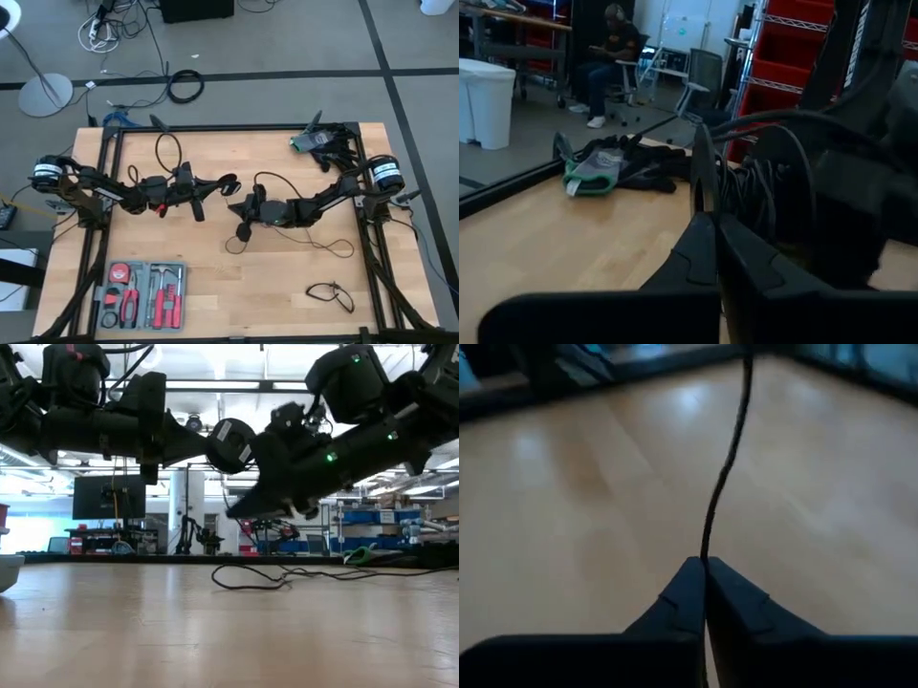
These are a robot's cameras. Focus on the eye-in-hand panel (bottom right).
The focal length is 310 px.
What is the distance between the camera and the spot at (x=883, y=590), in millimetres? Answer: 186 mm
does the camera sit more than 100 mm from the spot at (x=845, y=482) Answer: yes
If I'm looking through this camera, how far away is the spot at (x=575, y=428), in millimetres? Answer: 370 mm
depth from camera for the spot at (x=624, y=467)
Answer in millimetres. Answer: 298 mm
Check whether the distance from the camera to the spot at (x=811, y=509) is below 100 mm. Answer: no
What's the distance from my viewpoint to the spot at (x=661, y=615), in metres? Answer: 0.065 m
